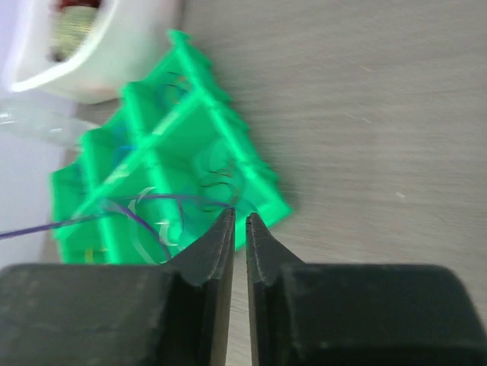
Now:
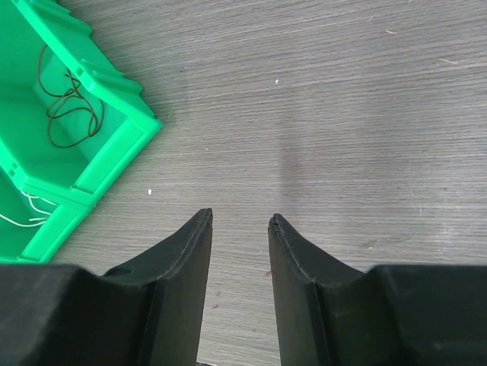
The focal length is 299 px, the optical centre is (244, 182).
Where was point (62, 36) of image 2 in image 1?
[234, 136]
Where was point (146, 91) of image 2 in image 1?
[280, 180]
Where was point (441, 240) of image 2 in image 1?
out of view
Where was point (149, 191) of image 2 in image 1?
hidden
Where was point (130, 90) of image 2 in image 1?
[270, 178]
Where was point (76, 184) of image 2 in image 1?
hidden
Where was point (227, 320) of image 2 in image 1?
out of view
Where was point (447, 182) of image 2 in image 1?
out of view
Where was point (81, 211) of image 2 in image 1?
hidden
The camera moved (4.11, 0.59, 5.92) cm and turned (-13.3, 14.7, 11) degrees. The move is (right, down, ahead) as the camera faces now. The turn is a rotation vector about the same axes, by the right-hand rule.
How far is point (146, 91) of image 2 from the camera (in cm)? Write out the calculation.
Same point in image 1: (280, 180)
Lens distortion: small
With the camera's turn undone = (280, 180) rotated by (13.3, -14.7, -11) degrees = (195, 110)
Disparity in x = 195 − 146 = 49 px
Pixels from centre = 195 − 244 = -49 px
Depth = (focal length × move right − pixels from centre × move ahead) ÷ disparity = (299 × 4.11 − (-49) × 5.92) ÷ 49 = (1228.89 − (-290.08)) ÷ 49 = 1518.97 ÷ 49 = 31.0 cm
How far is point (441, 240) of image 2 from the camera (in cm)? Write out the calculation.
Same point in image 1: out of view, so can't triangulate
Depth by eye ≈ 23.6 cm
